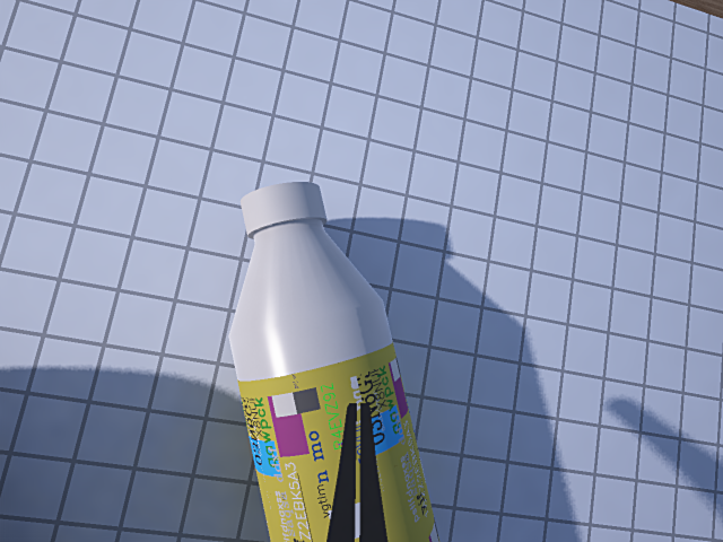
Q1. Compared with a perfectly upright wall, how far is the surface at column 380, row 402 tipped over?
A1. 58 degrees.

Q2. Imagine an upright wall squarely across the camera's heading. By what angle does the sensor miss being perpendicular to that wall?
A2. 12 degrees.

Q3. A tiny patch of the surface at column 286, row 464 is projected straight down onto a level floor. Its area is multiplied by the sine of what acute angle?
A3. 53 degrees.

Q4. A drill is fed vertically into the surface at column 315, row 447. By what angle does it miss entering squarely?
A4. 16 degrees.

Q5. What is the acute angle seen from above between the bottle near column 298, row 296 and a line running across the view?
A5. 77 degrees.

